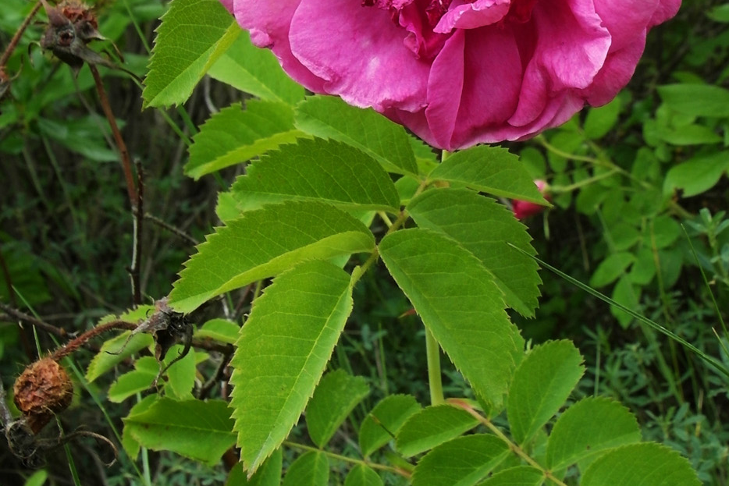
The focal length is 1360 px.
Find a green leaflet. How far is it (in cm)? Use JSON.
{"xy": [286, 354], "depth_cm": 19.8}
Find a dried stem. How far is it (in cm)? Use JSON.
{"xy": [117, 138], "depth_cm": 25.5}
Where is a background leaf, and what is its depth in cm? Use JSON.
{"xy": [187, 41], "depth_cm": 21.5}
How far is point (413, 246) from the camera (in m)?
0.210
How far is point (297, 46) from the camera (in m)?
0.205
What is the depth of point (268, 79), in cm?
26.1
